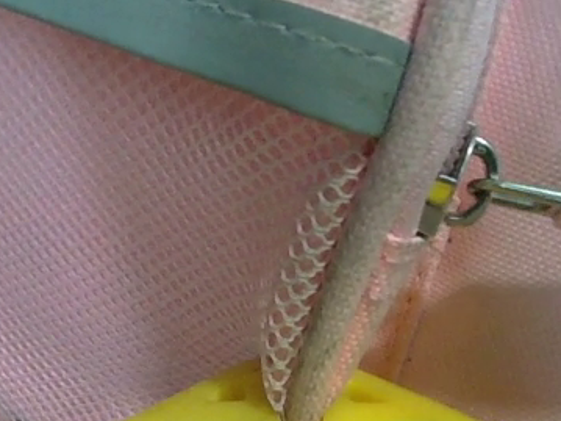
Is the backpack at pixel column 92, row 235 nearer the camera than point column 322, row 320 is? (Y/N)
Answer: N
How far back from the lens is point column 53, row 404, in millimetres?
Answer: Around 113 millimetres.
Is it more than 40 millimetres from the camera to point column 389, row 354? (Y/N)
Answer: Y
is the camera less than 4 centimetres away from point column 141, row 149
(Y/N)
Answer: N
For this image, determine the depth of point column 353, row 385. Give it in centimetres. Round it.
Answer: Looks like 8 centimetres.
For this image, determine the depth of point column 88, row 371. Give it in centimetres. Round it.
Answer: 11 centimetres, roughly.
